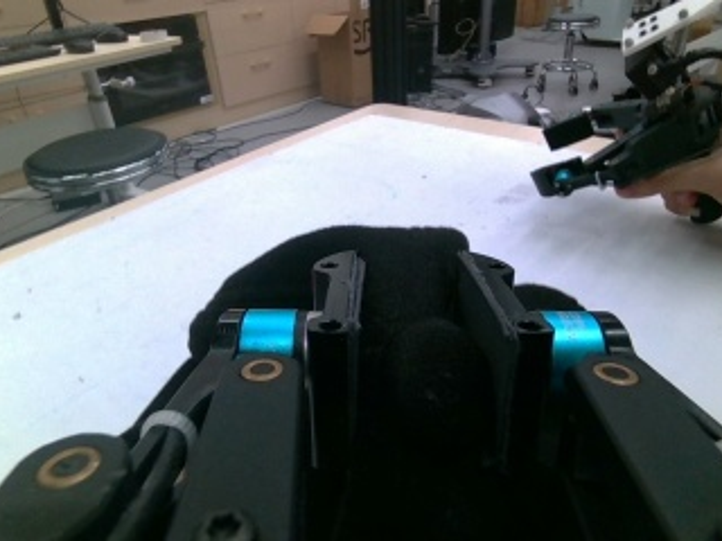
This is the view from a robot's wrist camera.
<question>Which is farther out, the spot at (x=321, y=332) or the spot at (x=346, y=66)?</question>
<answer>the spot at (x=346, y=66)</answer>
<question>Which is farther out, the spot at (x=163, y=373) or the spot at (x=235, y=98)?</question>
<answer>the spot at (x=235, y=98)</answer>
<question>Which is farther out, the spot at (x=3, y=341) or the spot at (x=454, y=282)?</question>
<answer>the spot at (x=3, y=341)</answer>
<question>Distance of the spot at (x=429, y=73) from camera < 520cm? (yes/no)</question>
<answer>yes</answer>
